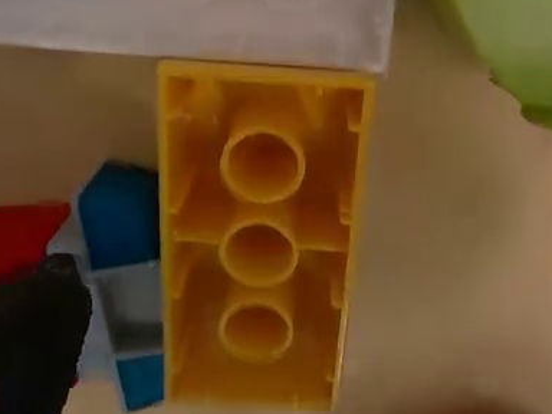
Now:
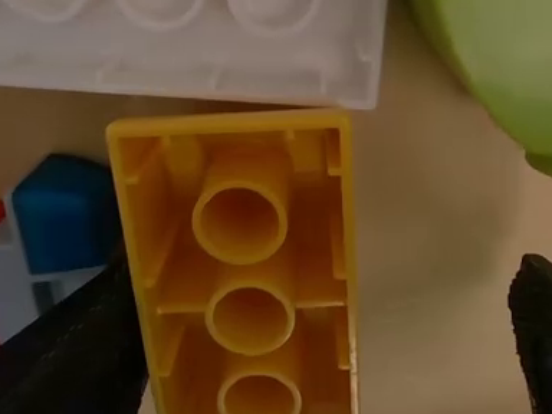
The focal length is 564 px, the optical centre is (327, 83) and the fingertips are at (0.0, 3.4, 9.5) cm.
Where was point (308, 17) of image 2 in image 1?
out of view
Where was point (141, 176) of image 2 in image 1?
[182, 112]
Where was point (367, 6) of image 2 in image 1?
out of view
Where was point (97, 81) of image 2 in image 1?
[138, 45]
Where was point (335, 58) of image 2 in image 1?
[351, 25]
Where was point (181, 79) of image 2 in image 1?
[213, 45]
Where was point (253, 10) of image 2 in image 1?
out of view
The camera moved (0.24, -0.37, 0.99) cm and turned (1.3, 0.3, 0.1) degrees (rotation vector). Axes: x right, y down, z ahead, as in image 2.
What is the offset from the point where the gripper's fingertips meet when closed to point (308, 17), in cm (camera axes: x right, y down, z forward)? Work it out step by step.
Same point in image 1: out of view, so can't triangulate
Estimated depth ≈ 8.0 cm
Right of the camera = (x - centre x) * depth / focal length = (308 - 327) * 8.0 / 564 = -0.3 cm
Down from the camera = (y - centre y) * depth / focal length = (17 - 83) * 8.0 / 564 = -0.9 cm
From the fingertips = (right, down, depth) - fingertips = (-0.3, -0.9, 8.0) - (0.0, 3.4, 9.5) = (-0.3, -4.3, -1.5) cm
Between the fingers? no
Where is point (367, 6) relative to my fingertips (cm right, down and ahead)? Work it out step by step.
Same point in image 1: out of view, so can't triangulate
Estimated depth ≈ 8.1 cm
Right of the camera = (x - centre x) * depth / focal length = (367 - 327) * 8.1 / 564 = 0.6 cm
Down from the camera = (y - centre y) * depth / focal length = (6 - 83) * 8.1 / 564 = -1.1 cm
From the fingertips = (right, down, depth) - fingertips = (0.6, -1.1, 8.1) - (0.0, 3.4, 9.5) = (0.6, -4.5, -1.4) cm
Between the fingers? no
